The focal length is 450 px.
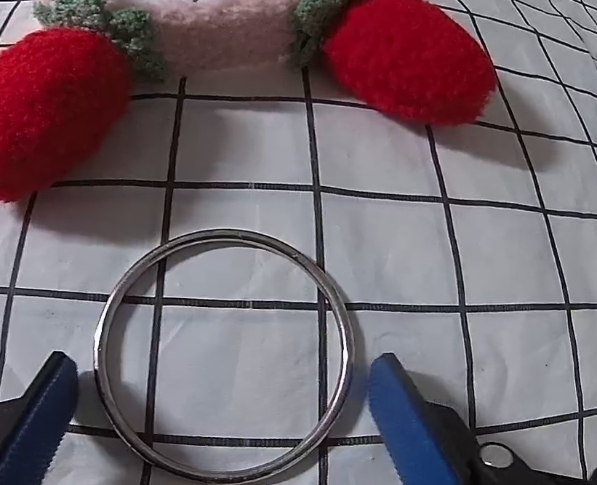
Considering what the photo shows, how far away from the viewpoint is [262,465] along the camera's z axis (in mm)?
107

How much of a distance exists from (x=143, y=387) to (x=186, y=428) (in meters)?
0.016

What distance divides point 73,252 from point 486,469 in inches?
4.87

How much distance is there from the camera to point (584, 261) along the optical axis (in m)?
0.152

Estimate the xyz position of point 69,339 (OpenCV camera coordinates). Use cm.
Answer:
(-6.4, 2.7, 11.2)

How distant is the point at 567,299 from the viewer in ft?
0.472

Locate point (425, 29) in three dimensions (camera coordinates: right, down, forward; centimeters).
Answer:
(4.8, -7.5, 14.3)

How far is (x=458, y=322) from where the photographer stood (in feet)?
0.439

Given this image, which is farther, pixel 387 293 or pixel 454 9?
pixel 454 9

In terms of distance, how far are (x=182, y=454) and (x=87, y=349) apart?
40mm

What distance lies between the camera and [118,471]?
9.9 centimetres

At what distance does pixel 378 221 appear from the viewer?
0.473ft

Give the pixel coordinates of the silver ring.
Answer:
(225,358)

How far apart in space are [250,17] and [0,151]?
9.2cm

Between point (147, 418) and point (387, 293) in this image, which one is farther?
point (387, 293)

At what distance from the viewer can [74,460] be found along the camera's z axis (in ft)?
0.321

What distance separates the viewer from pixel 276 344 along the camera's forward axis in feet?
0.400

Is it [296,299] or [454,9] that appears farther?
[454,9]
